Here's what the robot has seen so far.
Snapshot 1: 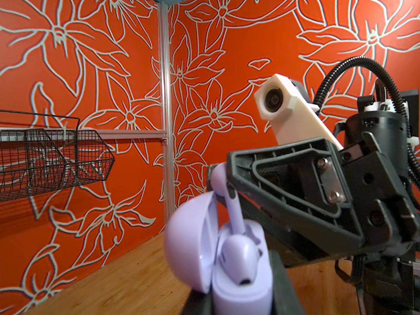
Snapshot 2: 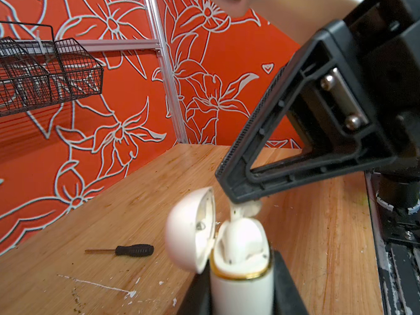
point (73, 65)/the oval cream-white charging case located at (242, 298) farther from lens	Point (73, 65)
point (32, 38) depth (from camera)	56.0 centimeters
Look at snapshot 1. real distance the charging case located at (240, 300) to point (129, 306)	59.4 centimeters
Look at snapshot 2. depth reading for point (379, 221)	35.4 centimeters
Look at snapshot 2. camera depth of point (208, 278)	7.9 centimeters
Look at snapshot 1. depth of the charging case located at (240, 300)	6.4 centimeters
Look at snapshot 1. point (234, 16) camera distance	79.4 centimeters
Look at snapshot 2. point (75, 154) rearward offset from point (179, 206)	59.7 centimeters
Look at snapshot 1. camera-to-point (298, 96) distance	16.8 centimeters
